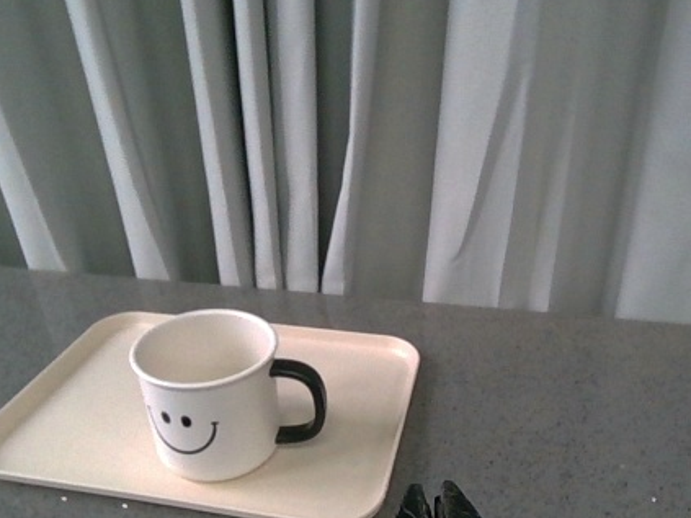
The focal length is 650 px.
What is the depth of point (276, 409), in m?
0.46
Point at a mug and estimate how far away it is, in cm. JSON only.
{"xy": [206, 368], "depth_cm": 47.3}
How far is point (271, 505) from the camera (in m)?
0.43
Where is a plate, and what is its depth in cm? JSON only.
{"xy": [72, 430], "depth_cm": 49.8}
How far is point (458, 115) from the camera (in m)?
0.55
